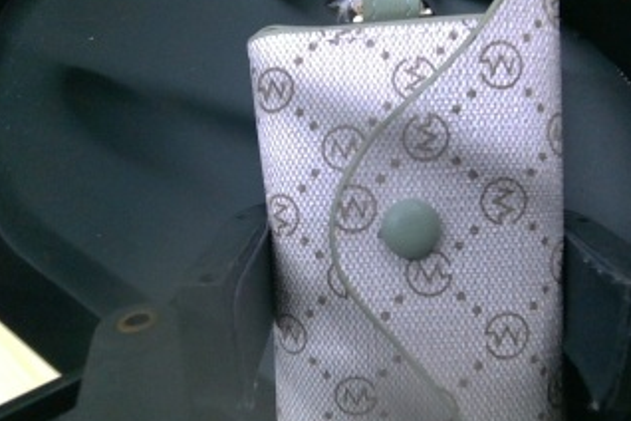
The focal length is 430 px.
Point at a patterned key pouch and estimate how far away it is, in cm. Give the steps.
Location: (409, 217)
Endpoints: (270, 216), (560, 209)
Span in the image = √((560 - 270)² + (216 - 209)²) = 290 px
Actual span ≈ 5.4 cm
Distance = focal length × actual span / span in the image = 430 × 5.4 / 290 = 8.0 cm
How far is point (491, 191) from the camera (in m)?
0.076
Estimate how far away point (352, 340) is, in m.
0.082
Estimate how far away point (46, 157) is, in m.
0.183
